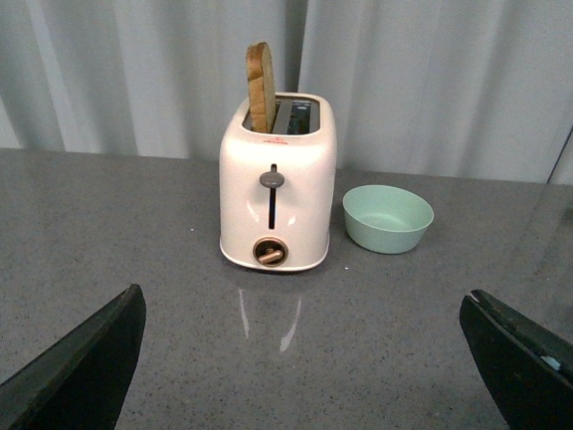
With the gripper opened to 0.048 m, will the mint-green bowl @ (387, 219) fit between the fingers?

no

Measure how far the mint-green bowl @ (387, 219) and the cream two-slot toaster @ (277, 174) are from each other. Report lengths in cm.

26.3 cm

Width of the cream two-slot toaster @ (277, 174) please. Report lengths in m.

0.120 m

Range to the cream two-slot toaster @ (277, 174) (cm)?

38.7 cm

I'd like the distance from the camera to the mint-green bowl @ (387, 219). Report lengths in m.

0.584 m

